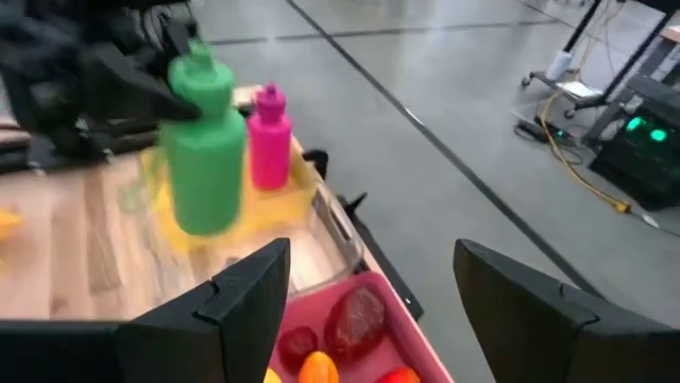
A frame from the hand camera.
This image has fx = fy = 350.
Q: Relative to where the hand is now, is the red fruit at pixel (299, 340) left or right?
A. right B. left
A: B
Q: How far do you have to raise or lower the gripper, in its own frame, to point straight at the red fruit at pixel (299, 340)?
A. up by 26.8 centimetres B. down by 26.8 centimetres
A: B
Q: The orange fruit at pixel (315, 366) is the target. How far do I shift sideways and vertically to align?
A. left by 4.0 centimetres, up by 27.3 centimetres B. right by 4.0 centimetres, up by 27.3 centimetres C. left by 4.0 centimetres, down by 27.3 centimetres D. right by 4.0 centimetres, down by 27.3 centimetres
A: C
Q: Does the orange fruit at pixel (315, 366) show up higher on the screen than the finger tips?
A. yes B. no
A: B
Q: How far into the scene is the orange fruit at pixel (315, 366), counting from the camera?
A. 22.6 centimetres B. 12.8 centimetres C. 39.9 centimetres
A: C
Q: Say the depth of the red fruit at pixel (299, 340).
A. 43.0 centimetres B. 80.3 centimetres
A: A
